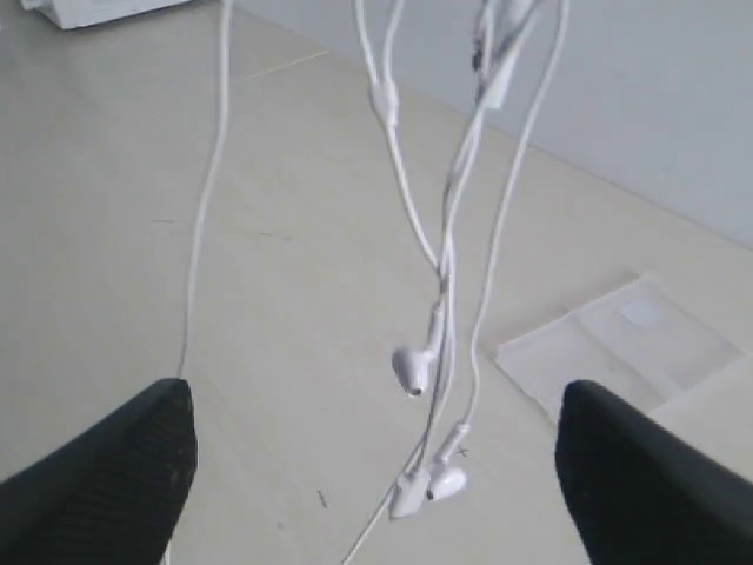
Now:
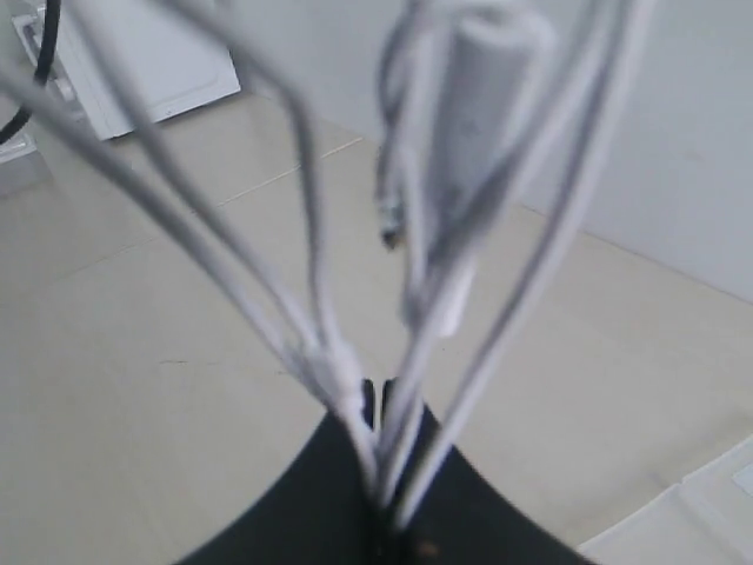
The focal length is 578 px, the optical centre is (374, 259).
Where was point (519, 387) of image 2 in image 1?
[464, 250]
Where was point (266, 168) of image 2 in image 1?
[236, 70]
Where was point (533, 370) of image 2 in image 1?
[475, 238]
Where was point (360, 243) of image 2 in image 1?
[329, 138]
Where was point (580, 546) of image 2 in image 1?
[504, 348]
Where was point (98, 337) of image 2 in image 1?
[87, 198]
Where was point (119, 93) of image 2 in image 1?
out of view
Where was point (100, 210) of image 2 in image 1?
[71, 93]
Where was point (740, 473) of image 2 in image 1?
[624, 307]
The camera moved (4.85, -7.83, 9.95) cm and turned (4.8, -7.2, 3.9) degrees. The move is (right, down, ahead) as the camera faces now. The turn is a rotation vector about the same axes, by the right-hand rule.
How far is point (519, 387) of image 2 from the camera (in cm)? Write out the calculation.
In image 1: (464, 250)
Lens distortion: small
Corrected for the turn = (464, 250) rotated by (-4.8, 7.2, -3.9) degrees = (541, 290)
Parallax in y = 290 - 387 = -97 px
Pixels from centre = 290 - 259 = 31 px
Depth = (focal length * move down - pixels from centre * move ahead) / parallax = (578 * (-7.83) - 31 * 9.95) / (-97) = (-4525.74 - 308.45) / (-97) = -4834.19 / (-97) = 49.8 cm
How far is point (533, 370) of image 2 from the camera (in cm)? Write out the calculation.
In image 1: (475, 238)
Lens distortion: small
Corrected for the turn = (475, 238) rotated by (-4.8, 7.2, -3.9) degrees = (552, 277)
Parallax in y = 277 - 370 = -93 px
Pixels from centre = 277 - 259 = 18 px
Depth = (focal length * move down - pixels from centre * move ahead) / parallax = (578 * (-7.83) - 18 * 9.95) / (-93) = (-4525.74 - 179.1) / (-93) = -4704.84 / (-93) = 50.6 cm
